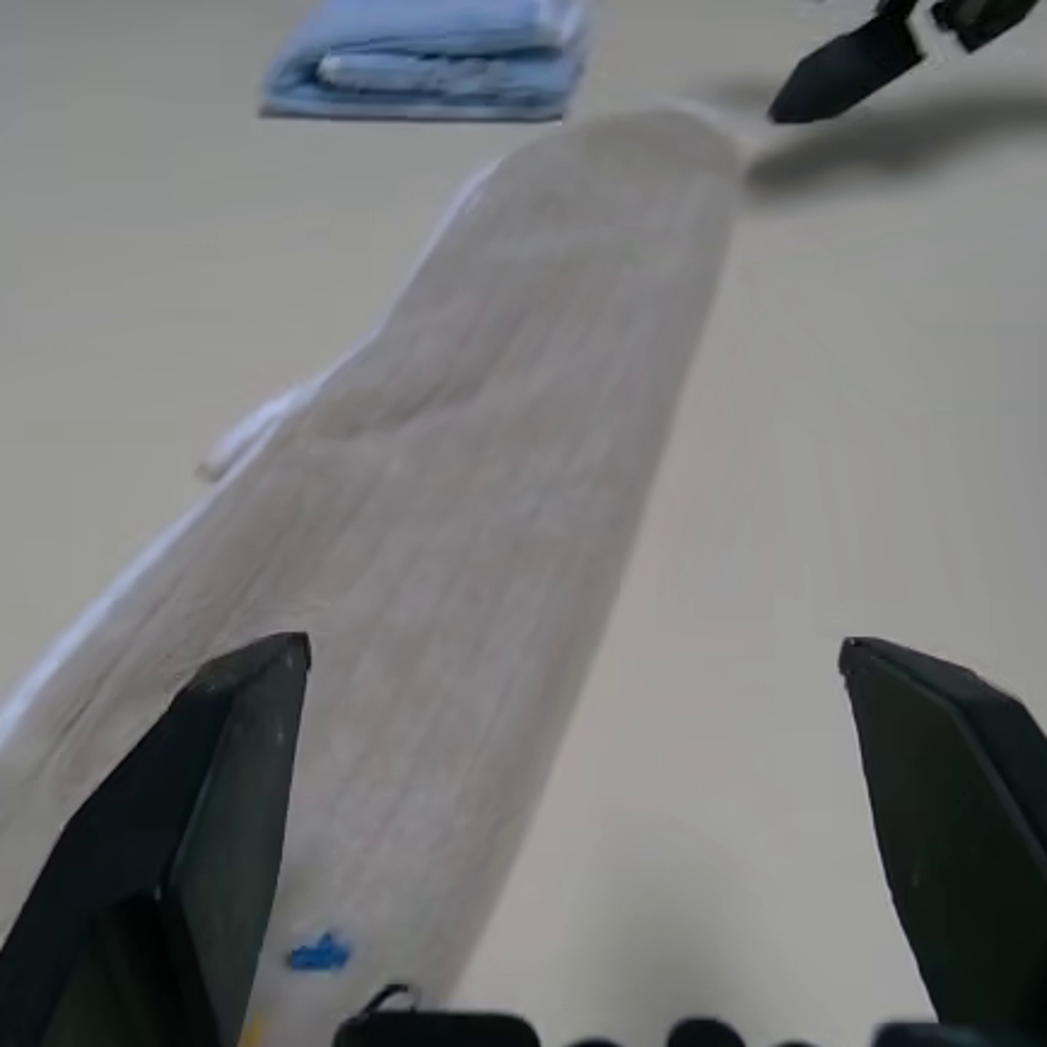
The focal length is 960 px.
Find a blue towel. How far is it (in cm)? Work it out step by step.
Location: (488, 51)
Opposite edges: (283, 50), (582, 50)
Size in pixels = 582 - 283 = 299 px
Physical size ≈ 15.9 cm
Depth = focal length * physical size / size in pixels = 960 * 15.9 / 299 = 51.1 cm
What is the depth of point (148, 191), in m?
0.46
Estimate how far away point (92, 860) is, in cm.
7.6
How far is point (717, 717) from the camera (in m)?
0.24
